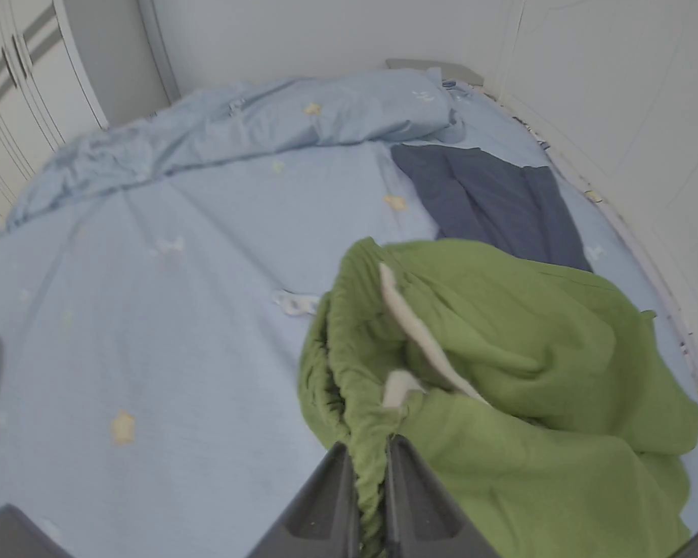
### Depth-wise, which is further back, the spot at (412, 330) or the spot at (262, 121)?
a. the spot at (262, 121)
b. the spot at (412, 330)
a

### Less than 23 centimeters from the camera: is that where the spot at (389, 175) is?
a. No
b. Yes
a

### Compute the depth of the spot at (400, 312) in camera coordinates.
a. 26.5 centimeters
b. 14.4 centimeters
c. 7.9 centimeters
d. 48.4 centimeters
b

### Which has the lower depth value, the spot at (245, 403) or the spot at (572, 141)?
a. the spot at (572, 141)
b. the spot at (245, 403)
b

